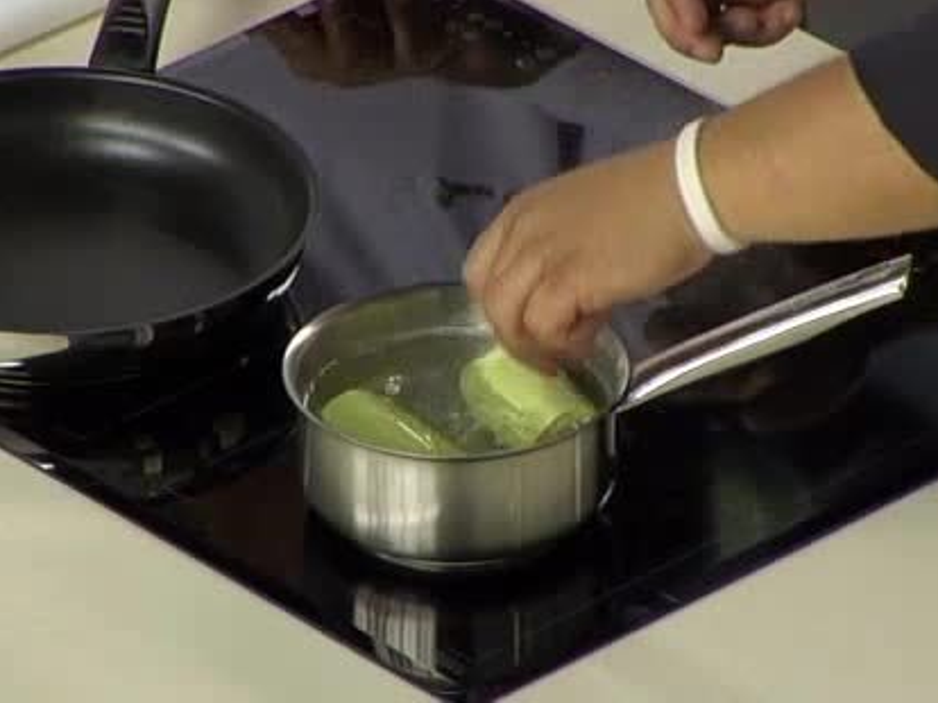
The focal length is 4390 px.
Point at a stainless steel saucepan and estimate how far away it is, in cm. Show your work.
Pixel: (529, 475)
Edge pixels: (307, 488), (900, 298)
Span in pixels = sqrt((900 - 307)^2 + (488 - 298)^2) = 623 px
Actual span: about 28.1 cm
Depth = focal length * actual span / span in pixels = 4390 * 28.1 / 623 = 198.0 cm
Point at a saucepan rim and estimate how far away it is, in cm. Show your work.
Pixel: (440, 459)
Edge pixels: (282, 359), (617, 404)
Span in pixels = sqrt((617 - 282)^2 + (404 - 359)^2) = 338 px
Actual span: about 15.7 cm
Depth = focal length * actual span / span in pixels = 4390 * 15.7 / 338 = 203.9 cm
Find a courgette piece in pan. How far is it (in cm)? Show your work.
Pixel: (384, 425)
Edge pixels: (325, 404), (461, 452)
Span in pixels = sqrt((461 - 325)^2 + (452 - 404)^2) = 144 px
Actual span: about 6.6 cm
Depth = focal length * actual span / span in pixels = 4390 * 6.6 / 144 = 201.2 cm
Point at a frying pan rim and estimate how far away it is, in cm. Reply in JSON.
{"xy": [55, 75], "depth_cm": 226.5}
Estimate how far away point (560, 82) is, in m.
2.371
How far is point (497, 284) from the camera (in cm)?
197.8
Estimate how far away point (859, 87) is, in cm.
186.2
